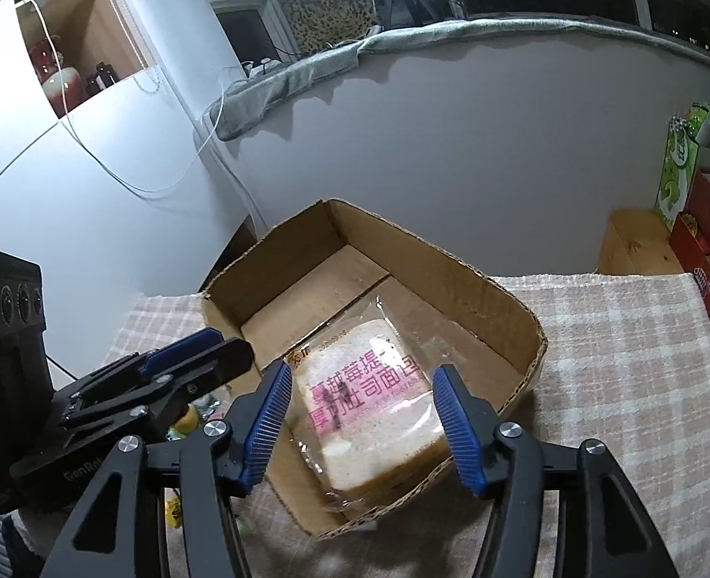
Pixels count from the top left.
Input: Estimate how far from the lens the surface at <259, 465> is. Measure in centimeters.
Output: 7.4 cm.
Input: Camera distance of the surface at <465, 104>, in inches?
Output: 18.9 in.
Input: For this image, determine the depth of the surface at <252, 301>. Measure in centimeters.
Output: 31.7 cm.
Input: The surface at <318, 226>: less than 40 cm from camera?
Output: Yes.
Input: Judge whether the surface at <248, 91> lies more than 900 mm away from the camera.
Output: No.
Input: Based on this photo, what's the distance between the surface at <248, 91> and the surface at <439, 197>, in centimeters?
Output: 49.3 cm.
